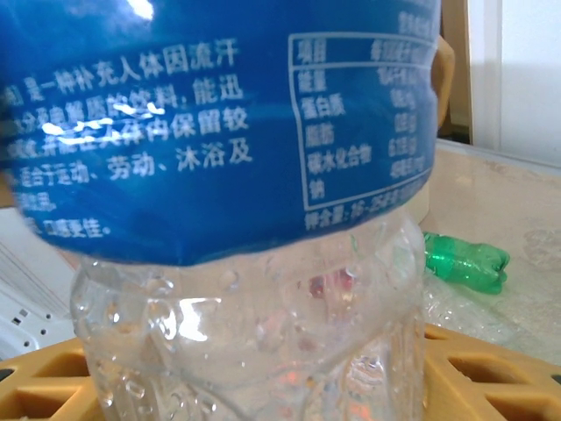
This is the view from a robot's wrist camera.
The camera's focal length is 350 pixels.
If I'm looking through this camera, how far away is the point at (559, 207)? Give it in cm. It's 51.1 centimetres away.
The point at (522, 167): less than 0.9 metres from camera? Yes
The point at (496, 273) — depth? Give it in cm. Somewhere near 41.8 centimetres.
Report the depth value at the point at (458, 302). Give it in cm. That's 43.3 centimetres.
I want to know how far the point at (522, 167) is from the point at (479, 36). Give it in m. Just about 0.265 metres.
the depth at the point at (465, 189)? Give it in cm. Somewhere near 61.6 centimetres.
